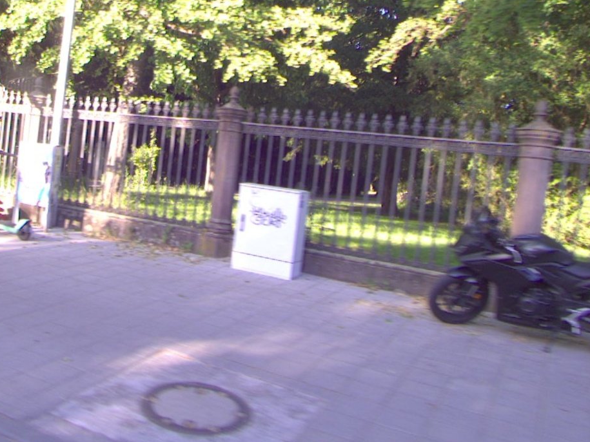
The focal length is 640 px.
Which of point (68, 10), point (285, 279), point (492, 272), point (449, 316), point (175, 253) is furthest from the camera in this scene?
point (68, 10)

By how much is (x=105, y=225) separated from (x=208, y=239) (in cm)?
185

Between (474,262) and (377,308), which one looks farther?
(377,308)

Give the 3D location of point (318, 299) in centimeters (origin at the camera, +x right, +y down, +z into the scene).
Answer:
(22, 80, 696)

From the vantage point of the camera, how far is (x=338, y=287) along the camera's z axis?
25.5 ft

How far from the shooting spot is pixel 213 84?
2513 cm

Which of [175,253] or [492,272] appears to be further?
[175,253]

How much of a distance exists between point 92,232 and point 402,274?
15.0 feet

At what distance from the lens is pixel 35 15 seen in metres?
10.1

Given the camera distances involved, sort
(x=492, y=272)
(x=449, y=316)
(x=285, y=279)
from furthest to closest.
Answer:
(x=285, y=279)
(x=449, y=316)
(x=492, y=272)

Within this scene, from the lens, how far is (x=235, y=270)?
788cm

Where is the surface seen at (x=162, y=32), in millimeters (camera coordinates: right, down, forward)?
(-2284, -3144, 10644)

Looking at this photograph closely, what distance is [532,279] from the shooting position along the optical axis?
610cm

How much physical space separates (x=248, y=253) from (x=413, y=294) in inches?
76.2

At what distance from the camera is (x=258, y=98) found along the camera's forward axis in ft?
81.2

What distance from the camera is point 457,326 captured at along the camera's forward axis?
665 centimetres

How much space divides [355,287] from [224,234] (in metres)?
1.89

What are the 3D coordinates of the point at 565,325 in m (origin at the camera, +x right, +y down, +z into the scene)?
(2.32, 0.86, 6.19)

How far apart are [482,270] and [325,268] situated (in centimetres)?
232

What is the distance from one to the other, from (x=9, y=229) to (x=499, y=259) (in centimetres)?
597

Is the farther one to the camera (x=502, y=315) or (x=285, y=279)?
(x=285, y=279)

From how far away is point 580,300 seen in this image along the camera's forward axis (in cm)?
650

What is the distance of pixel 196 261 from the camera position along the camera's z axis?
26.8 ft
